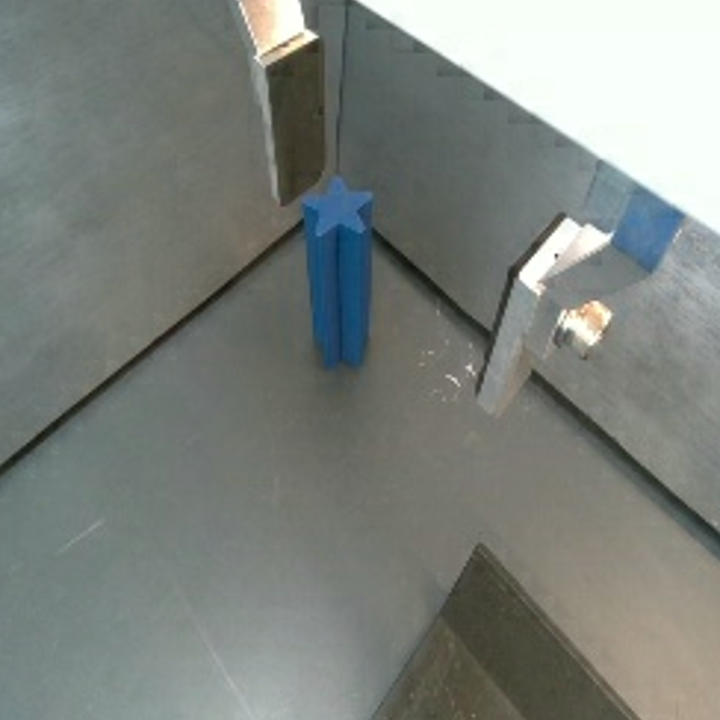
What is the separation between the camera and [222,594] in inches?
10.78

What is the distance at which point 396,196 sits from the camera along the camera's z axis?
15.72 inches

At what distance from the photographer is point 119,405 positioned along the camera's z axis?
1.099 ft

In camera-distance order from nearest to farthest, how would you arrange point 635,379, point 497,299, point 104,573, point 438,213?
1. point 104,573
2. point 635,379
3. point 497,299
4. point 438,213

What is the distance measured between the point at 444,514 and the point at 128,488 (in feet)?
0.686

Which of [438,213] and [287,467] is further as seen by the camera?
[438,213]

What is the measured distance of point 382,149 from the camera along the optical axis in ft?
1.331

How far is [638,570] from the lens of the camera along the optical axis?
28.1 cm

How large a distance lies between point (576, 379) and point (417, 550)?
14.4 cm

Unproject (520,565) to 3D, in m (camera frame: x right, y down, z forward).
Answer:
(0.099, 0.095, 0.283)

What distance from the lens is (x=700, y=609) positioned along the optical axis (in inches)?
10.66

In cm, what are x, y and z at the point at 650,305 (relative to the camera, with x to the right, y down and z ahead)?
(19.0, -2.7, 30.1)

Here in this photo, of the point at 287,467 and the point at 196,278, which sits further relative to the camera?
the point at 196,278

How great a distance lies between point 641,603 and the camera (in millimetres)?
272

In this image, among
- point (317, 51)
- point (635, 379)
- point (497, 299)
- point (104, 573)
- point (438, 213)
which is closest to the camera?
point (317, 51)

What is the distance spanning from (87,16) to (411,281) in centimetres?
27.8

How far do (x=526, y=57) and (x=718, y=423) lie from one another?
0.290m

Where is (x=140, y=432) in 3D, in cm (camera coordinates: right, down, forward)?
(-15.6, 3.9, 32.5)

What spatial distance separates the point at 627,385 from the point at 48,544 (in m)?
0.382

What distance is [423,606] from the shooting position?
10.68 inches

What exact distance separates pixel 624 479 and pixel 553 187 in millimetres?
160

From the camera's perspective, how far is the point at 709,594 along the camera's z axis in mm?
275

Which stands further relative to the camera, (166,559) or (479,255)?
(479,255)
